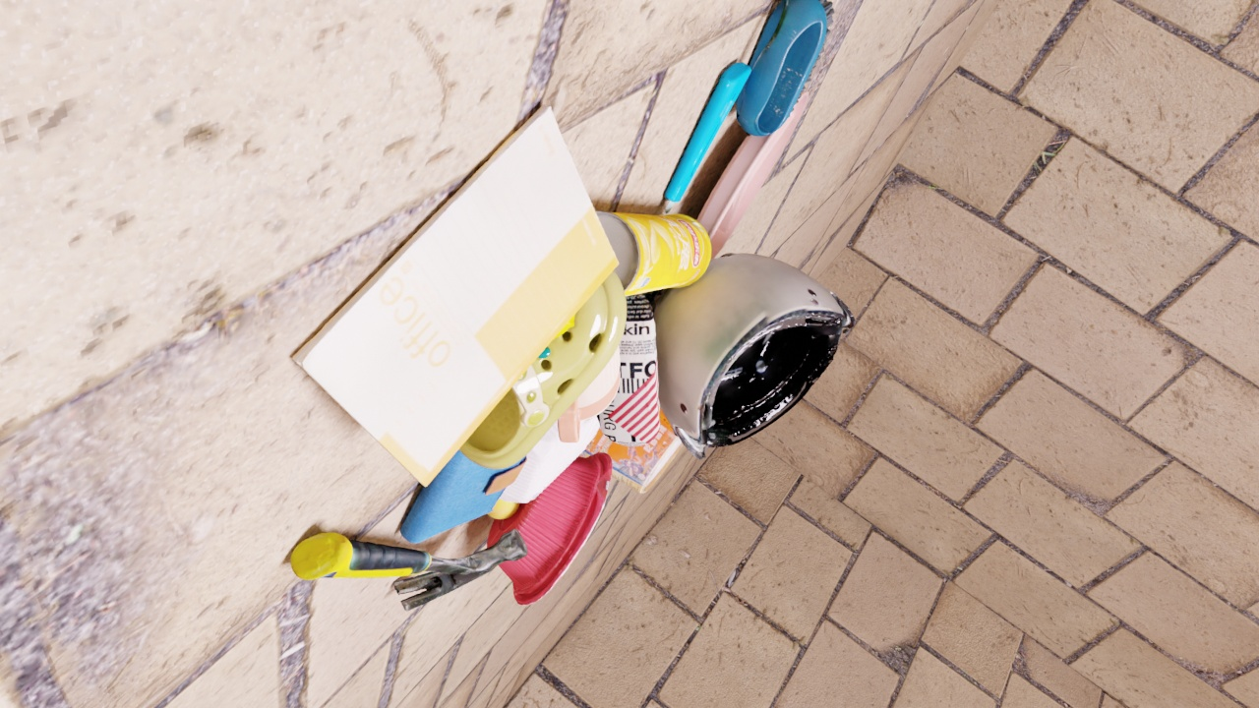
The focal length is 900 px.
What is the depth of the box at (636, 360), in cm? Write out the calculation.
Endpoints: (627, 296), (635, 446)
True size ≈ 14.6 cm
Apparent size = √((635 - 627)² + (446 - 296)²) = 150 px
Depth = focal length · true size / apparent size = 900 · 14.6 / 150 = 87.6 cm
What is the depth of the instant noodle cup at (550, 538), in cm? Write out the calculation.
Endpoints: (488, 545), (608, 455)
True size ≈ 16.7 cm
Apparent size = √((608 - 488)² + (545 - 455)²) = 150 px
Depth = focal length · true size / apparent size = 900 · 16.7 / 150 = 100.2 cm
